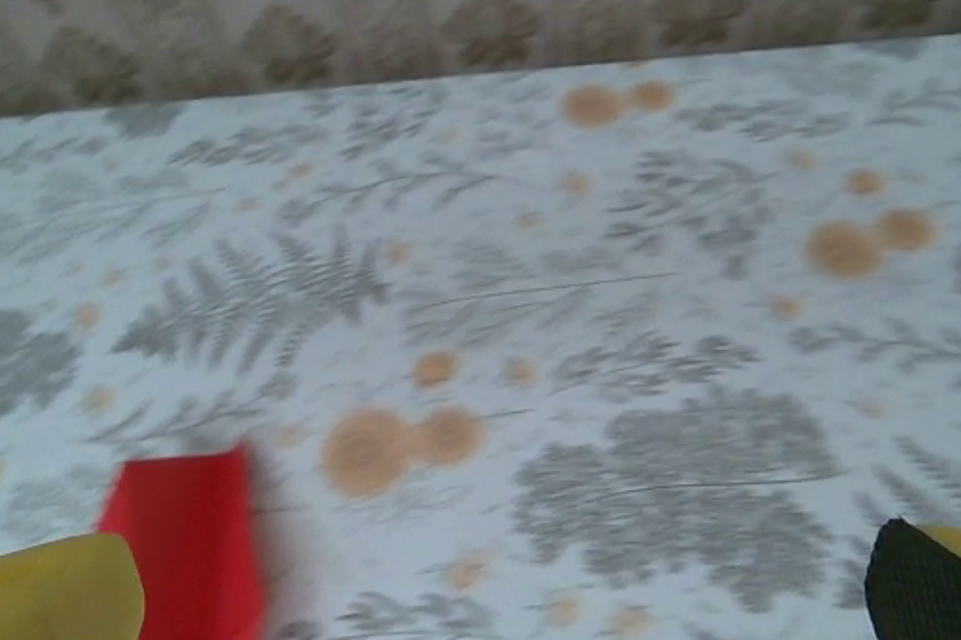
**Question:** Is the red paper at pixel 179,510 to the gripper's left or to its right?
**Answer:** Left.

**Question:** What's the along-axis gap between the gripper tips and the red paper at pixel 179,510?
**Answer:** Around 0.196 meters.

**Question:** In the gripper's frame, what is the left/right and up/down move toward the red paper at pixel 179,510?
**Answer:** Left 0.146 meters and down 0.167 meters.

